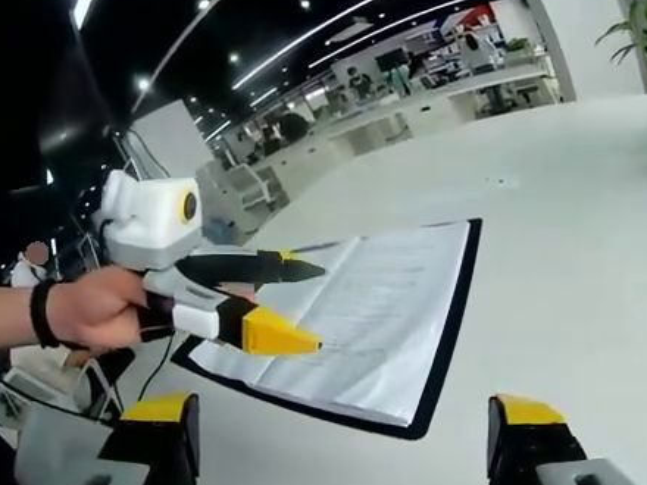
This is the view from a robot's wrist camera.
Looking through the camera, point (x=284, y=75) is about 5.022 m away.
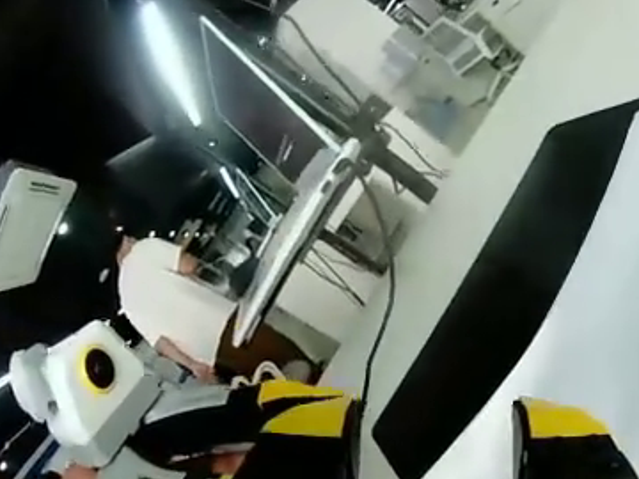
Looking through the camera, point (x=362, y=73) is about 3.976 m away.
